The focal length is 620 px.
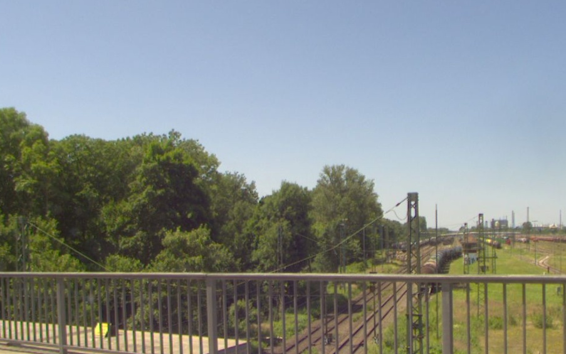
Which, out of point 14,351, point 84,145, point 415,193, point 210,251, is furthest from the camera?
point 84,145

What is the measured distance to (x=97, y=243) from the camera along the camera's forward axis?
221ft

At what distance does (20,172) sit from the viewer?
224 ft

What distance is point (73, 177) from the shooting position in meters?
80.2

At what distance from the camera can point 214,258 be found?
53.0m

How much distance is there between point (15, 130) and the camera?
219 ft

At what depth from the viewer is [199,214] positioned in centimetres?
7065

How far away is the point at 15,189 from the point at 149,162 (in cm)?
1493

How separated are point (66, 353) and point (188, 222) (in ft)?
205

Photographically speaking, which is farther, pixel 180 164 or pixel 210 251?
pixel 180 164

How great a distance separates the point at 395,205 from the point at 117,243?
4935 centimetres

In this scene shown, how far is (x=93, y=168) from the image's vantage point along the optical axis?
238ft

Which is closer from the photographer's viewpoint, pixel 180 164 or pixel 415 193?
pixel 415 193

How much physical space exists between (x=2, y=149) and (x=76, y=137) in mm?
12813

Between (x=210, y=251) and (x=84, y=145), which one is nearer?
(x=210, y=251)

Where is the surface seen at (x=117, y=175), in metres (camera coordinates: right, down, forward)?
(-20.38, -0.09, 76.38)

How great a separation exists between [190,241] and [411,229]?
31.1 meters

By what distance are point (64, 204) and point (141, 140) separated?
41.3 feet

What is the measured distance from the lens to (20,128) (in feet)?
222

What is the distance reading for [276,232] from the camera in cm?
7726

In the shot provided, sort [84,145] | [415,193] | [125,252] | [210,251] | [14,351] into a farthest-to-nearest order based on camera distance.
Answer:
[84,145]
[125,252]
[210,251]
[415,193]
[14,351]

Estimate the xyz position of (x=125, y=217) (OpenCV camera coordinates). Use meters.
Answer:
(-17.50, 4.39, 68.37)

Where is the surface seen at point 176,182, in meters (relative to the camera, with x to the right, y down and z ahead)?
(-12.01, 0.68, 69.79)
